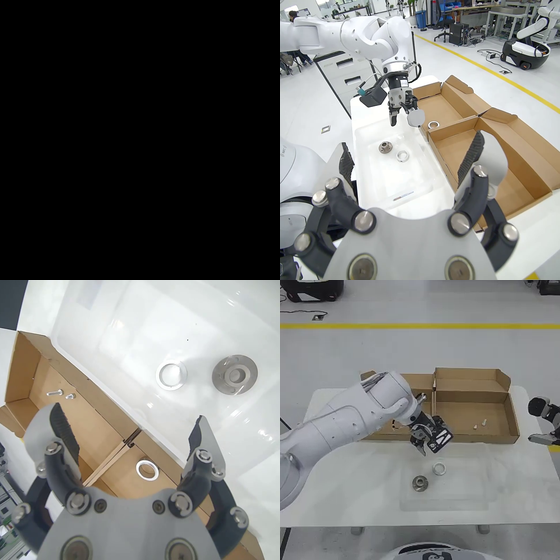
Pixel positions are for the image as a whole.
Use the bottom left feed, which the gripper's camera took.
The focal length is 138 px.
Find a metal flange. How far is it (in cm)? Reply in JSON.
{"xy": [235, 375], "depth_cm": 17.7}
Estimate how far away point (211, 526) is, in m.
0.065
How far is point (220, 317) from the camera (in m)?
0.182
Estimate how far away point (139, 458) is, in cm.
29.7
